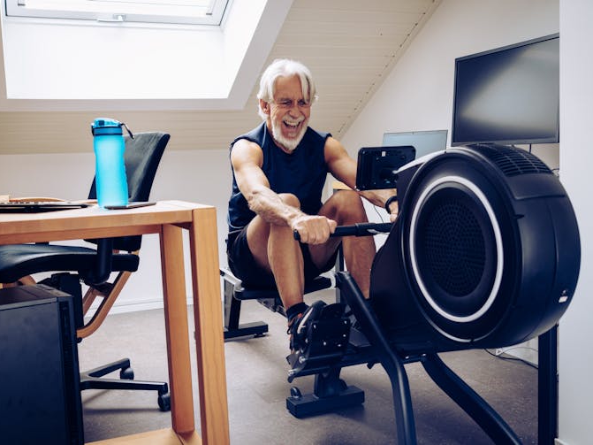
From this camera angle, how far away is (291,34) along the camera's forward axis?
280cm

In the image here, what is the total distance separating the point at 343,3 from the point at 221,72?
2.60ft

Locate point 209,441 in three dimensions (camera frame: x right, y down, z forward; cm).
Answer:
(-17, 44, 114)

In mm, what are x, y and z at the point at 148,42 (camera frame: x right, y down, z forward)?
(-782, -950, 2997)

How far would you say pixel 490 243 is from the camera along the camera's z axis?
3.46 ft

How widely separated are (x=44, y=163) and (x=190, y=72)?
998 millimetres

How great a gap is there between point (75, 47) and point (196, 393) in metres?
1.84

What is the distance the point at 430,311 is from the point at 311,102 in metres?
1.13

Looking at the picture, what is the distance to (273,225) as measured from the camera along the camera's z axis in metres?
1.81

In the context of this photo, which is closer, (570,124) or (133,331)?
(570,124)

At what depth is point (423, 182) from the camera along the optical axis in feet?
4.02

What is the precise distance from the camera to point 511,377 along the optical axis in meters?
2.21

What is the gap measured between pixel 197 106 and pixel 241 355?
1.34 m

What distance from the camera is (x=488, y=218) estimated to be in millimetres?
1057

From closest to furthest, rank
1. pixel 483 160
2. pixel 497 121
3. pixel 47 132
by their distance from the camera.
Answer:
pixel 483 160, pixel 497 121, pixel 47 132

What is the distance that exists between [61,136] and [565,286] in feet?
9.09

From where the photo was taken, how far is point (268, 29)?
2667mm

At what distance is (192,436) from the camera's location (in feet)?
5.08

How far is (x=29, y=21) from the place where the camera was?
2.76m

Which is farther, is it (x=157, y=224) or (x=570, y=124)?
(x=570, y=124)

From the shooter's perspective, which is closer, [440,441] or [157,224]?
[157,224]

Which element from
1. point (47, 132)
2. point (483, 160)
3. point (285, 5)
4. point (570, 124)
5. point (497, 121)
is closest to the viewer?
point (483, 160)

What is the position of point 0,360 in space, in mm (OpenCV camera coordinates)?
(-555, 258, 1068)
